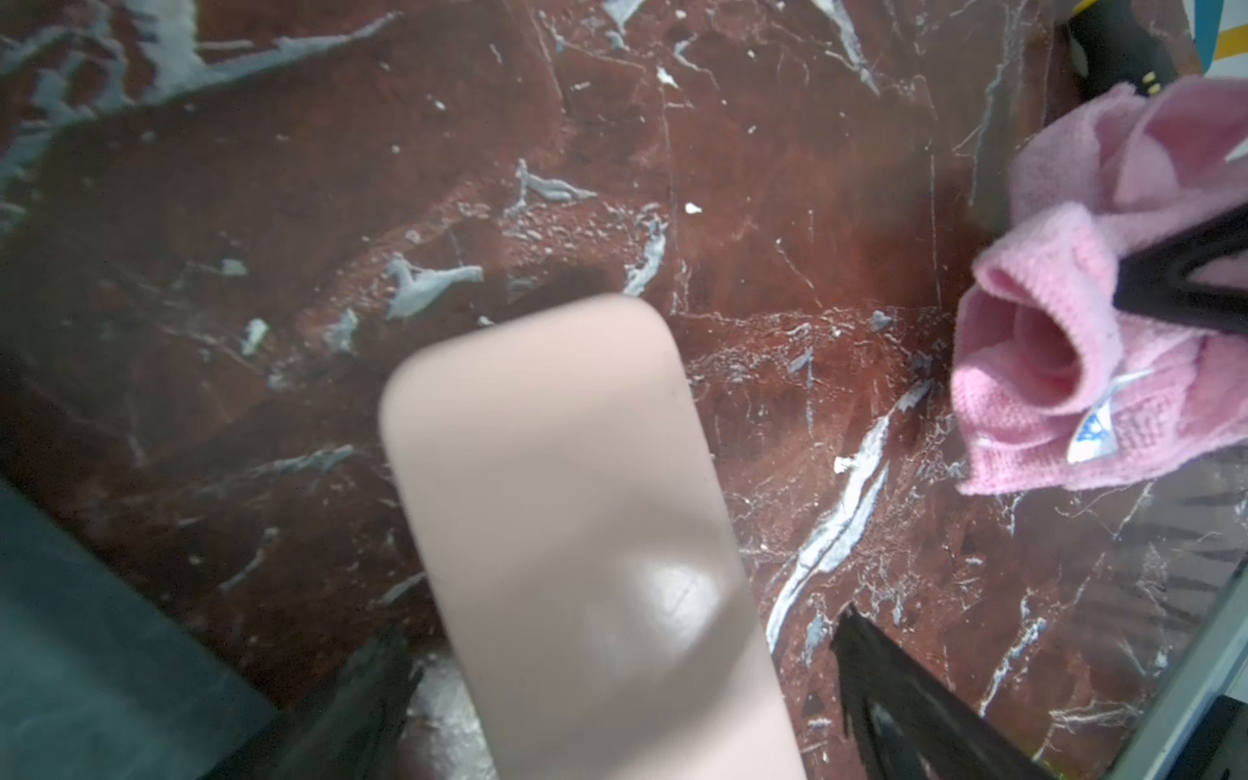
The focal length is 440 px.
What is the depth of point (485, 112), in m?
0.12
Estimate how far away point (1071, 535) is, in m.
0.21
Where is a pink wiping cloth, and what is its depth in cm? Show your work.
Pixel: (1124, 171)
Endpoints: (1099, 97), (1099, 486)
Size in the image = 486 - 97 = 389 px
Actual size ≈ 12.6 cm
Distance from the camera = focal length · actual size / size in the image = 440 · 12.6 / 389 = 14.3 cm
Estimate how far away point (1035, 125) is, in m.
0.21
